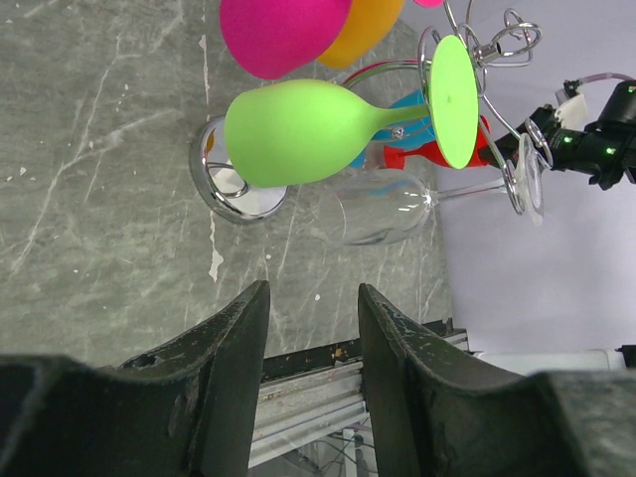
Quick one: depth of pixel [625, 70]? Maybe 70.2 centimeters.
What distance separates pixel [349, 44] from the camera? The depth is 38.3 centimeters.
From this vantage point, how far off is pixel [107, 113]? The camera is 40.9 centimeters from pixel [107, 113].
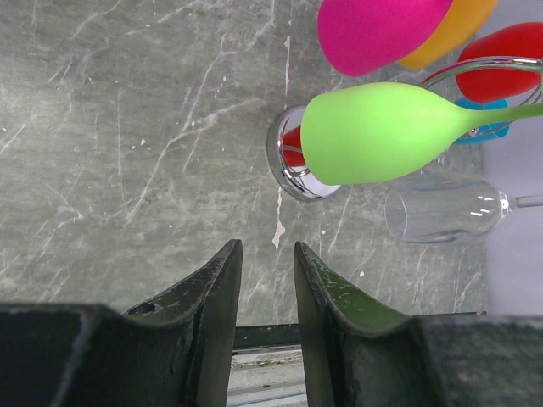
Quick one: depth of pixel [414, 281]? Maybe 62.0 centimeters.
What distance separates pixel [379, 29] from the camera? The depth is 26.4 centimeters.
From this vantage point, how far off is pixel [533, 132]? The camera is 76.6 centimeters from pixel [533, 132].
